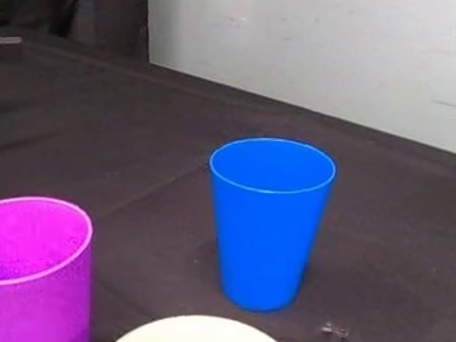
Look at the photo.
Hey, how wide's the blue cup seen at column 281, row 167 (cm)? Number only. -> 5.2
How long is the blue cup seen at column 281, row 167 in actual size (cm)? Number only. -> 9.6
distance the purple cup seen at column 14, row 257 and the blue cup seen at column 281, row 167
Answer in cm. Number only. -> 15.4
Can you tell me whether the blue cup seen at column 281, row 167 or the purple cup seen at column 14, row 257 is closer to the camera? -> purple cup
